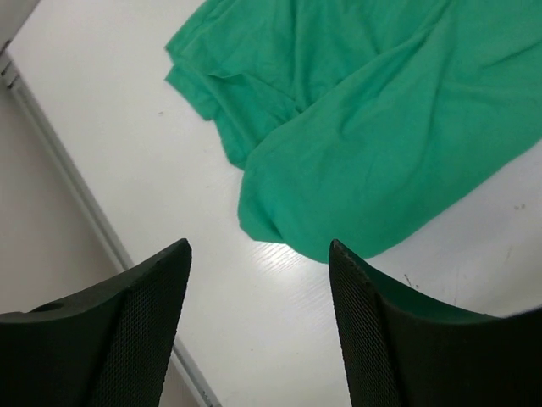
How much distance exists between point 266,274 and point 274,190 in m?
0.099

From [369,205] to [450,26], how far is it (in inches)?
7.14

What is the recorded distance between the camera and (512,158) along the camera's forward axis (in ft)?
0.971

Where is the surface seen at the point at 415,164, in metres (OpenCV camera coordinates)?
(0.139, -0.040, 0.319)

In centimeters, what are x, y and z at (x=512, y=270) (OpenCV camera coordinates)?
(22.1, 5.9, 30.1)

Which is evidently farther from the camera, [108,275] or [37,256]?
[108,275]

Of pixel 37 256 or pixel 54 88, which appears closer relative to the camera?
pixel 37 256

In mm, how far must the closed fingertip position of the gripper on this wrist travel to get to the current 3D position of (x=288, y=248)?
224

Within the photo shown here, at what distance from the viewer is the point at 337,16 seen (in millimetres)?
344

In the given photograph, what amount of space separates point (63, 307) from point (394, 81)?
1.041 ft

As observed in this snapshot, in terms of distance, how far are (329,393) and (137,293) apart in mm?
336

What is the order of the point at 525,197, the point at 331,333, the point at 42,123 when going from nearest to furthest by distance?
the point at 525,197 < the point at 331,333 < the point at 42,123

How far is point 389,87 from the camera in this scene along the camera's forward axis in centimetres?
31.0

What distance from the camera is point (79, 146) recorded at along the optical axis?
470 mm

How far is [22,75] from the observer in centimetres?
51.0

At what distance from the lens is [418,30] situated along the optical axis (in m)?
0.319

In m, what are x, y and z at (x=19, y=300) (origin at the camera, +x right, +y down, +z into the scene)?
(-0.275, 0.103, 0.360)

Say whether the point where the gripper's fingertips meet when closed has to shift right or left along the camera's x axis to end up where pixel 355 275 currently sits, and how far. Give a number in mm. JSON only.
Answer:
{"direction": "right", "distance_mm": 32}

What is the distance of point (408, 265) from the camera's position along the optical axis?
330 mm

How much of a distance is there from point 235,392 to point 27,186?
0.399 meters

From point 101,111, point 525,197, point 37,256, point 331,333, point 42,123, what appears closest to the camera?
point 525,197

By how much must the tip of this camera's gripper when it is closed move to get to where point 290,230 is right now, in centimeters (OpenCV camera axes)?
(2.6, 0.8, 20.2)

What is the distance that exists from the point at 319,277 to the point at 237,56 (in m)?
0.265

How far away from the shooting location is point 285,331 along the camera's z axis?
372 millimetres

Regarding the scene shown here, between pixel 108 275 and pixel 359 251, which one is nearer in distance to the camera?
pixel 359 251

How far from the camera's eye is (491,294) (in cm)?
30.6

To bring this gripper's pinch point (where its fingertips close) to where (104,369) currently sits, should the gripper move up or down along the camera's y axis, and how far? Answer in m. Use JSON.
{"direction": "down", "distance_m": 0.019}
